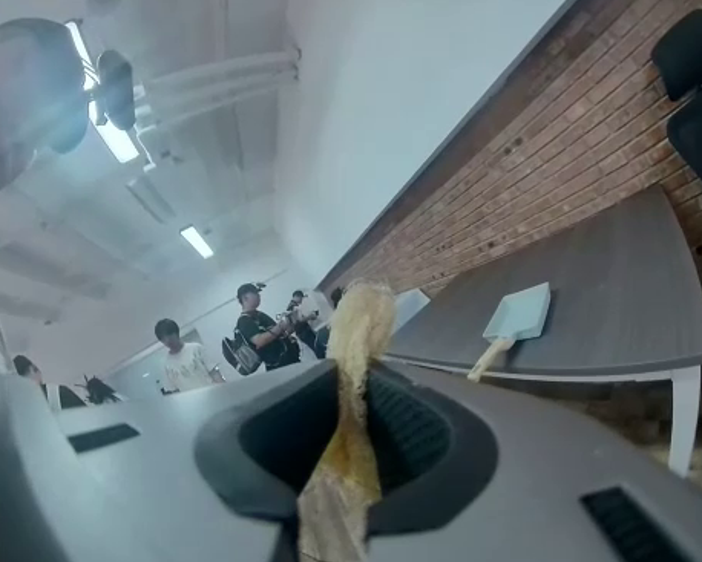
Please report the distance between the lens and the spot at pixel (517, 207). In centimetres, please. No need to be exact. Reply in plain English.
The distance from the camera to the spot at pixel (517, 207) is 93 centimetres.

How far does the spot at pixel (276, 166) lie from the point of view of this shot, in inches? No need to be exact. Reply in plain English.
Relative to the camera, the spot at pixel (276, 166) sits at a depth of 111 inches.

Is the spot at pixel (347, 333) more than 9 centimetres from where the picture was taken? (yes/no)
yes

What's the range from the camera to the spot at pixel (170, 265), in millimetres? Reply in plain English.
The spot at pixel (170, 265) sits 3802 millimetres from the camera.

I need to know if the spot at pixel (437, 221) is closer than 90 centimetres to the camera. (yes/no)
no

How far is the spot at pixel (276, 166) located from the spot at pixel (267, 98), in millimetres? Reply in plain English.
The estimated distance from the spot at pixel (267, 98) to the spot at pixel (276, 166) is 1074 millimetres.

